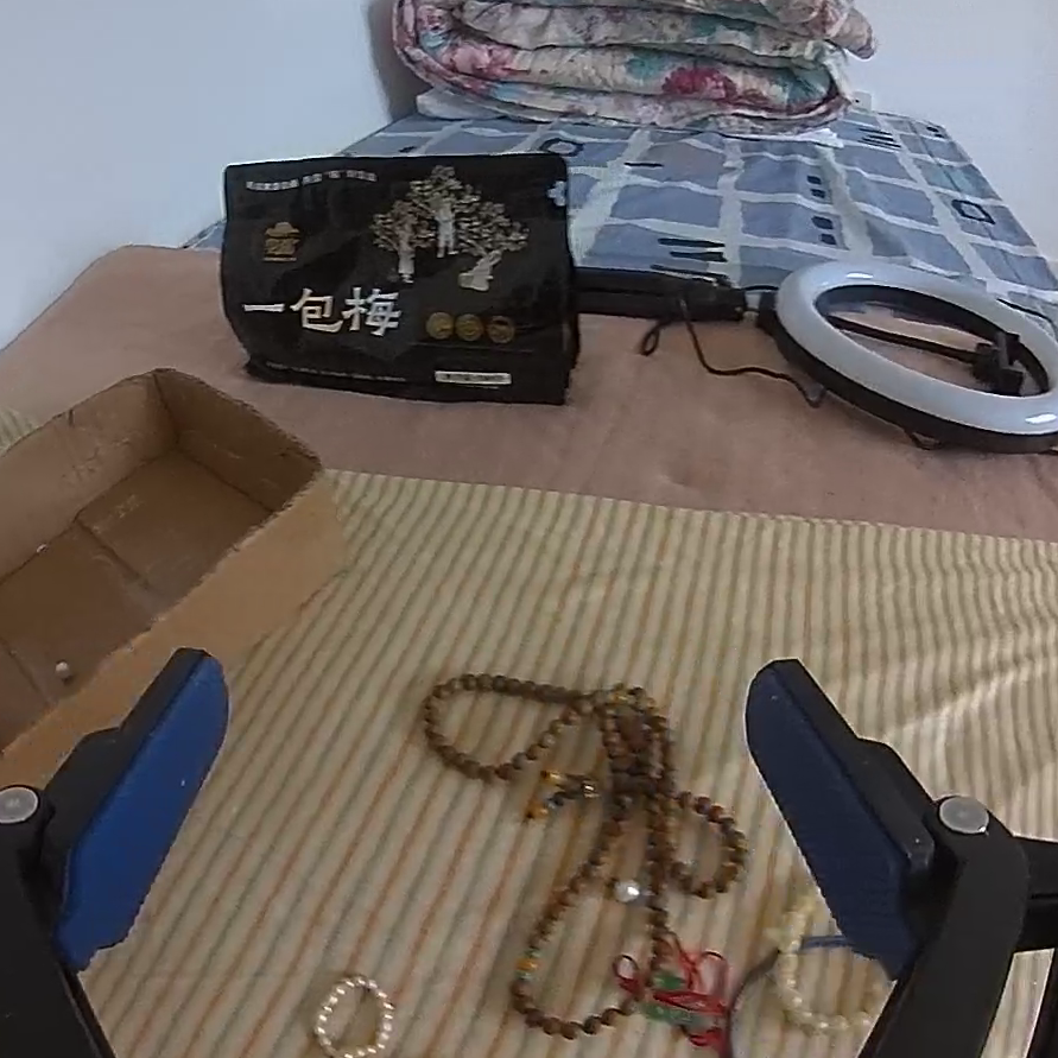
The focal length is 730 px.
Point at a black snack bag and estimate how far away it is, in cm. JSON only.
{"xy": [398, 276], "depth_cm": 44.4}
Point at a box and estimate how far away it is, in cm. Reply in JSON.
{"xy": [160, 518], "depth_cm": 37.8}
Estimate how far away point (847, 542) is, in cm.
33.8
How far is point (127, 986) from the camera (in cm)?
19.2
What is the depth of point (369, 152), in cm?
102.0
